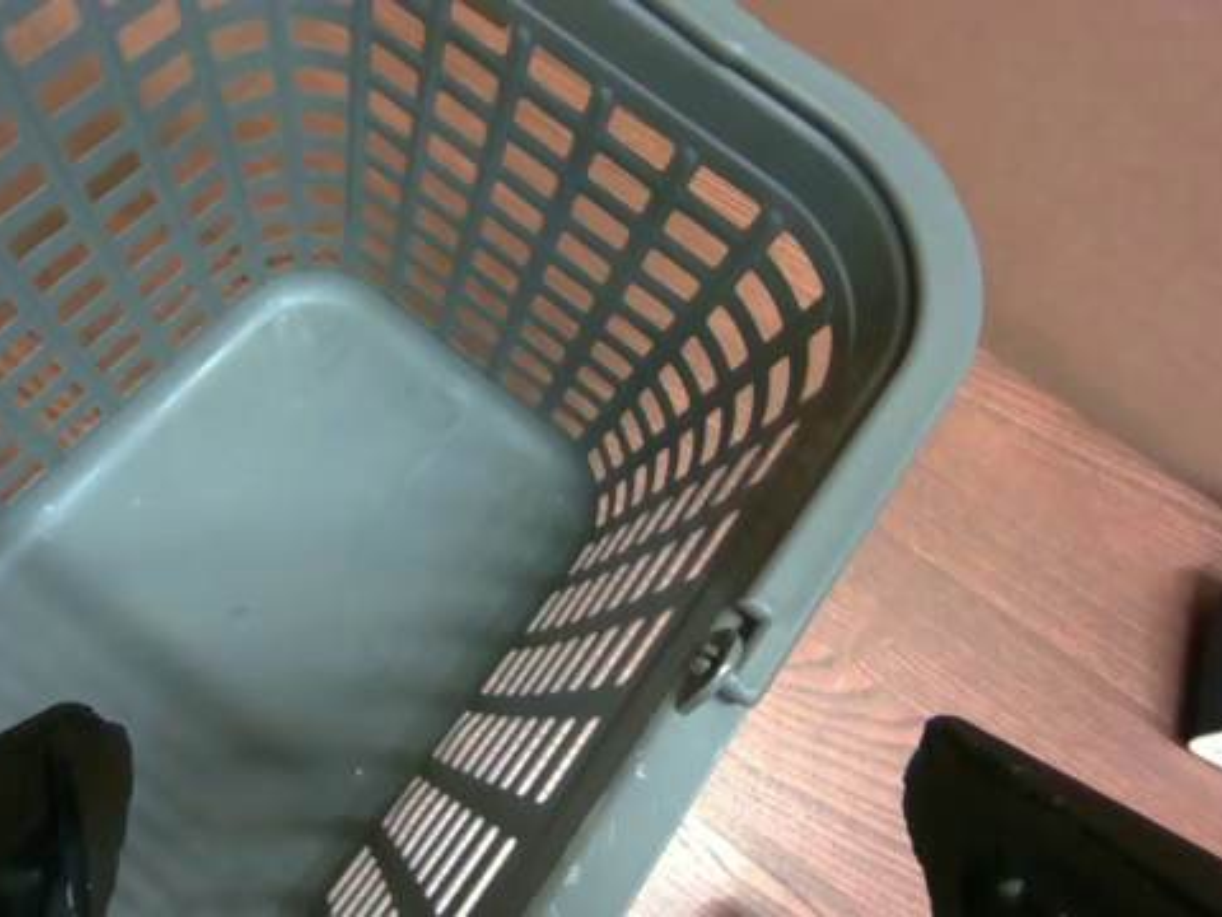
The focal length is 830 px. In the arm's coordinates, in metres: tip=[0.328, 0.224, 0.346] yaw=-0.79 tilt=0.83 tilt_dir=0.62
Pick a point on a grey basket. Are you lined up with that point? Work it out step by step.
Grey basket: pixel (329, 360)
Spot straight below the gripper: (385, 766)
Error right in the picture ≈ -0.043 m
Error up in the picture ≈ 0.213 m
Picture right, in the arm's axes = (cos(yaw), sin(yaw)) = (cos(-0.79), sin(-0.79)) = (0.704, -0.710)
Picture up, in the arm's axes = (-sin(yaw), cos(yaw)) = (0.710, 0.704)
Move = error right * picture right + error up * picture up = -0.043 * (0.704, -0.710) + 0.213 * (0.710, 0.704) = (0.121, 0.180) m
New position = tip + move = (0.328, 0.224) + (0.121, 0.180) = (0.449, 0.404) m
Distance to move = sqrt(0.121^2 + 0.180^2) = 0.217 m
Lined up (within 0.02 m)? 0.217 >= 0.02, so no
